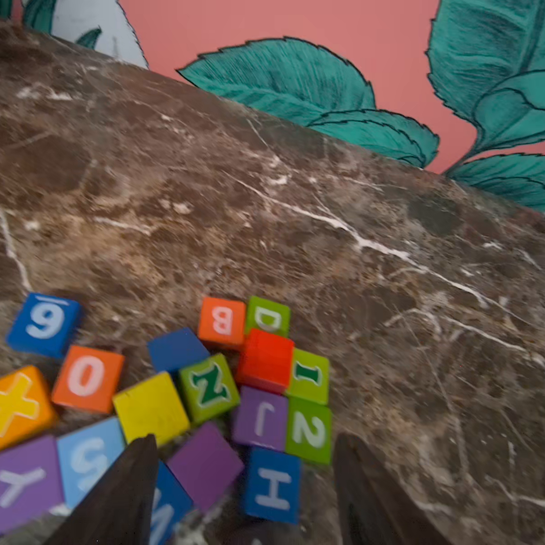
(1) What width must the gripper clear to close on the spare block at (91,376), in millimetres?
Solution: 31 mm
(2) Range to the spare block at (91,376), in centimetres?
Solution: 16.8 cm
